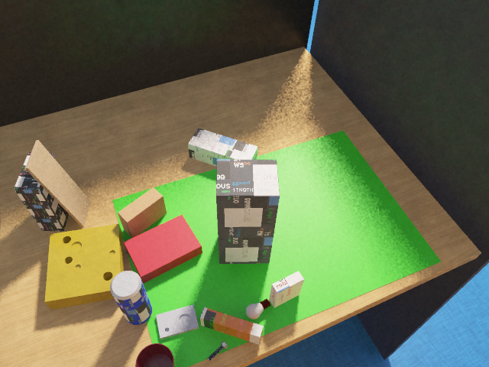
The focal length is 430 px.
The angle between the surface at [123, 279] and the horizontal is 0 deg.
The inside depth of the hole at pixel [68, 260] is 0.013 meters.
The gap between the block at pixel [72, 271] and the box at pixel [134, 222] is 0.007 meters.
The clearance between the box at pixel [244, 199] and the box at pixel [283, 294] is 0.068 meters.
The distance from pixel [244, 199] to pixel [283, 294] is 0.220 meters.
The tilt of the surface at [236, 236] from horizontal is 90 deg.
